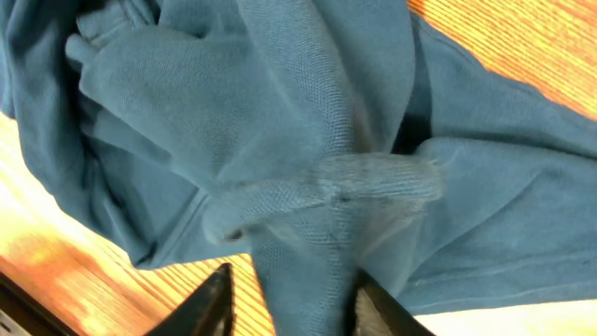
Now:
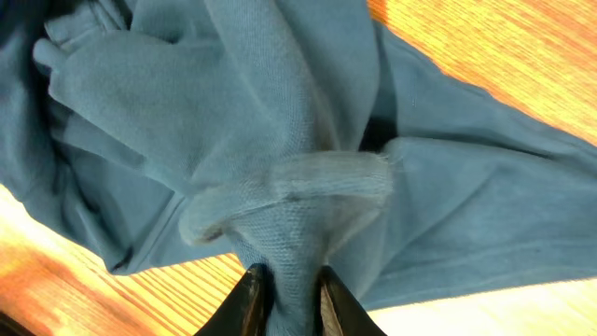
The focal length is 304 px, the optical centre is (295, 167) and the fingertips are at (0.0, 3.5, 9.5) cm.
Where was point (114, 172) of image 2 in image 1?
[140, 167]
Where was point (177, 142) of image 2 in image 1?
[203, 138]
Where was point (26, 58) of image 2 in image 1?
[59, 53]
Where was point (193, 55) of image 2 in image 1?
[220, 50]
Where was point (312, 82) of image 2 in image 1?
[346, 80]
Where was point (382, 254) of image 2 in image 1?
[413, 259]
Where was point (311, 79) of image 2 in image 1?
[345, 77]
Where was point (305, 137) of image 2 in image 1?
[341, 141]
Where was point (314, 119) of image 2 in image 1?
[351, 122]
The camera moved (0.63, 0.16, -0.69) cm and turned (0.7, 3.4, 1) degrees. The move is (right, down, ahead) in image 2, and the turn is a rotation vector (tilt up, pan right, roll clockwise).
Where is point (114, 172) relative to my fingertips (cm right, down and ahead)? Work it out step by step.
In image 1: (140, 167)
Lens distortion: small
With the camera's turn undone = (140, 167) rotated by (-0.7, -3.4, -1) degrees = (117, 174)
Shift in x = 117 - 114 = 3 px, too small to triangulate
Estimated depth ~ 24.2 cm
Right of the camera ~ -14.6 cm
Down from the camera ~ 0.4 cm
From the fingertips = (right, down, depth) - fingertips = (-14.6, 0.4, 24.2) - (0.0, 3.5, 9.5) = (-14.6, -3.1, 14.7) cm
Between the fingers? no
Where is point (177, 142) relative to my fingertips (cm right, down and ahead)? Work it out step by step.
In image 1: (203, 138)
Lens distortion: small
With the camera's turn undone = (203, 138) rotated by (-0.7, -3.4, -1) degrees = (183, 143)
Shift in x = 183 - 177 = 6 px, too small to triangulate
Estimated depth ~ 17.8 cm
Right of the camera = (x - centre x) * depth / focal length = (177 - 295) * 17.8 / 304 = -6.9 cm
Down from the camera = (y - centre y) * depth / focal length = (142 - 167) * 17.8 / 304 = -1.5 cm
From the fingertips = (right, down, depth) - fingertips = (-6.9, -1.5, 17.8) - (0.0, 3.5, 9.5) = (-6.9, -5.0, 8.3) cm
Between the fingers? no
